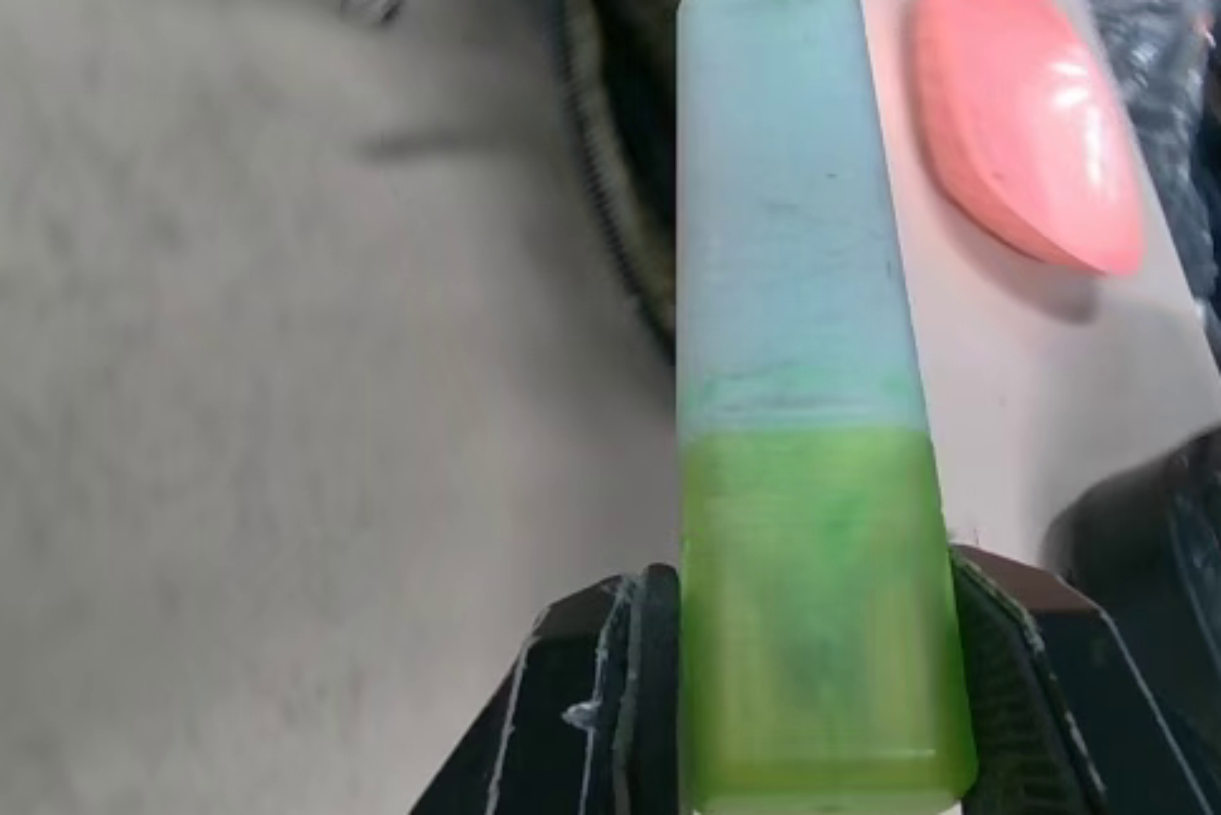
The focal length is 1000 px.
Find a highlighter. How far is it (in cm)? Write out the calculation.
Position in the image: (800, 384)
Edge pixels: (676, 395), (923, 388)
Size in pixels = √((923 − 676)² + (395 − 388)²) = 247 px
Actual size ≈ 2.5 cm
Depth = focal length × actual size / size in pixels = 1000 × 2.5 / 247 = 10.1 cm
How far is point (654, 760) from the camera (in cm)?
6.7
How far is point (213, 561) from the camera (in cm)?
17.8
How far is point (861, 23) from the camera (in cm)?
13.4
